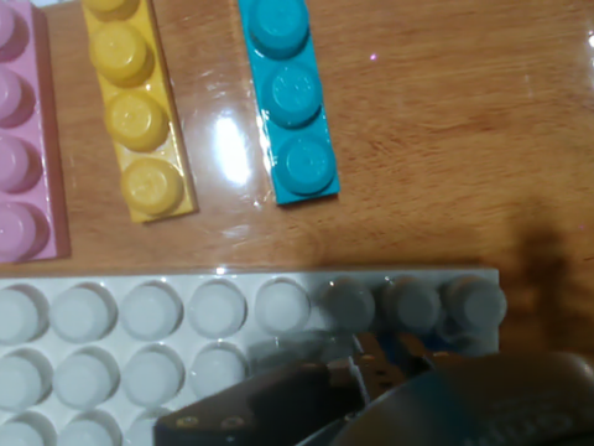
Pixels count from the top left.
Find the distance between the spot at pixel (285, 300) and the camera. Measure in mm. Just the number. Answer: 270
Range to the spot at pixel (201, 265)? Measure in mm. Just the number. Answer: 301
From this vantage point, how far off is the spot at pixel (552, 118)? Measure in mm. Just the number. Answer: 309
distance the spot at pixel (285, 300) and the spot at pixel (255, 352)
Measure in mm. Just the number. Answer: 33
